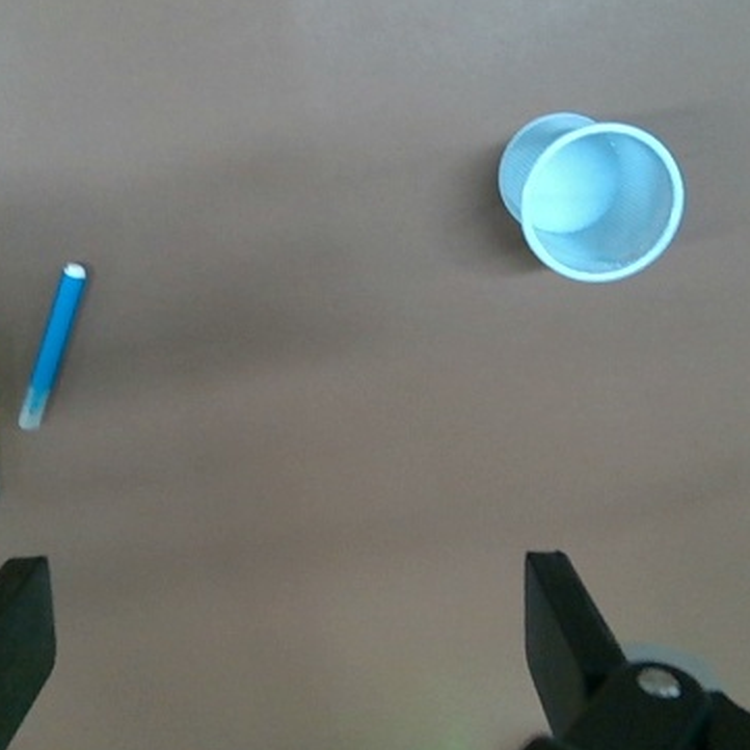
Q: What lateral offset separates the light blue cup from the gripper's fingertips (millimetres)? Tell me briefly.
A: Probably 183 millimeters to the right.
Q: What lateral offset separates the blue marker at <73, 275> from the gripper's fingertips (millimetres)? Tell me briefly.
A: Probably 174 millimeters to the left.
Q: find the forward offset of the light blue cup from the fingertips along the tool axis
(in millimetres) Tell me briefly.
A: 382 millimeters or so.
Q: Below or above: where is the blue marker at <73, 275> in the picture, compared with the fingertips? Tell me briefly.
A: The blue marker at <73, 275> appears above the fingertips in the picture.
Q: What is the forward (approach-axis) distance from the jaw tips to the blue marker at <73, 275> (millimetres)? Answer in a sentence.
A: It's 405 millimeters.
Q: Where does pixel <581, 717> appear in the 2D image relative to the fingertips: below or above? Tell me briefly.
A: Pixel <581, 717> appears below the fingertips in the 2D image.
